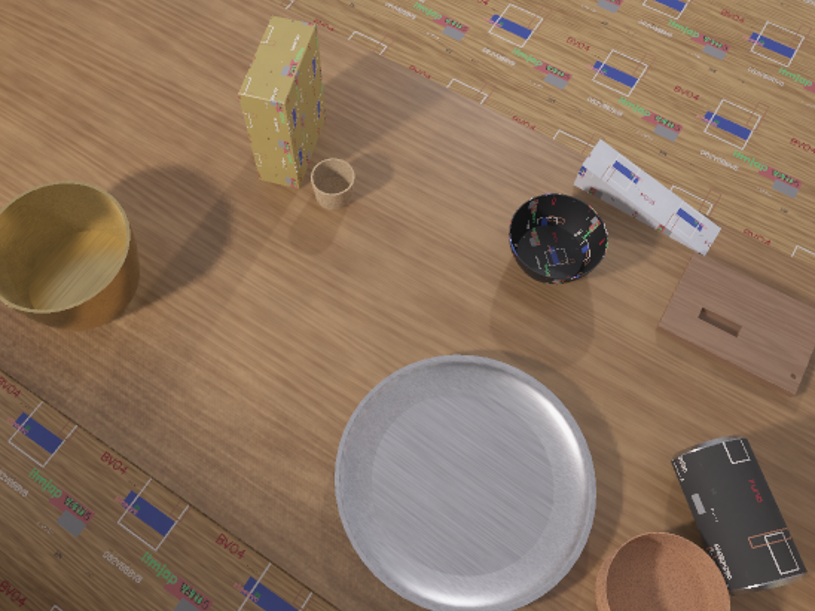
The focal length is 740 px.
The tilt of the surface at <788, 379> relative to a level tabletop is 1°.
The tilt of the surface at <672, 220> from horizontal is 13°.
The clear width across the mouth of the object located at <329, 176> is 0.043 meters.
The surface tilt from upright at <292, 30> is 90°.
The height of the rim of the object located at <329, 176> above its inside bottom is 0.028 meters.
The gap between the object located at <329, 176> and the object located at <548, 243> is 0.168 meters.
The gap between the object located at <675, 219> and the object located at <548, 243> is 0.044 meters.
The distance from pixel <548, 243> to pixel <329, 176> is 0.246 meters.
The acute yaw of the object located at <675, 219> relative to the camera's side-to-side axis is 34°.
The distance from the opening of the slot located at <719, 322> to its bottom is 0.007 meters.
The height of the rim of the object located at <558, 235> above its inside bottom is 0.039 meters.
